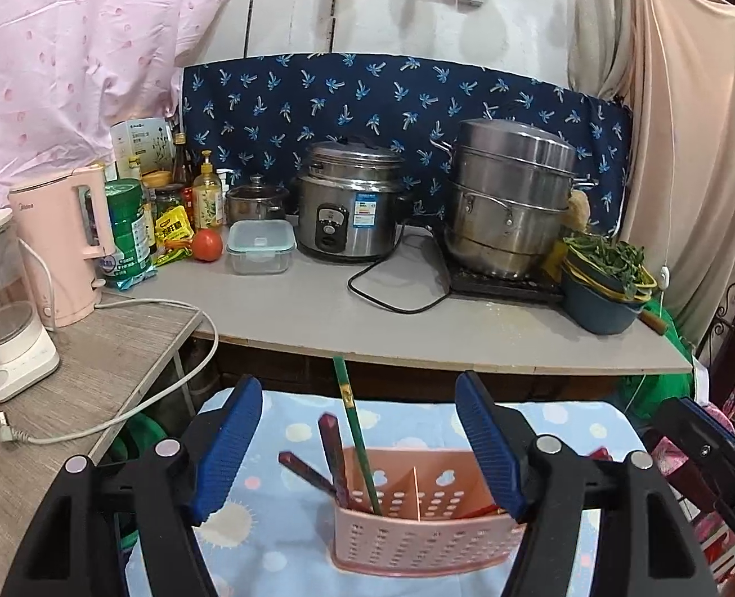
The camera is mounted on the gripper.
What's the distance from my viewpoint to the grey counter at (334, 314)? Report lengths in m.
About 0.608 metres
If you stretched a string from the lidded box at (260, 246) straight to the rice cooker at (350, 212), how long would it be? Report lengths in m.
About 0.203 metres
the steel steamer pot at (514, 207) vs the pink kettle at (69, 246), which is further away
The steel steamer pot
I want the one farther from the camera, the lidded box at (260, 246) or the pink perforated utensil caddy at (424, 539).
The lidded box
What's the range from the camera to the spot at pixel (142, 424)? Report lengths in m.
About 0.538 metres
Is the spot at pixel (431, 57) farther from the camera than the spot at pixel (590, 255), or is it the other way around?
The spot at pixel (431, 57)
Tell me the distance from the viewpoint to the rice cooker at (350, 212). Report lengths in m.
About 0.721 metres
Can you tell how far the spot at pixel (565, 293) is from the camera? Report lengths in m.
About 0.685 metres
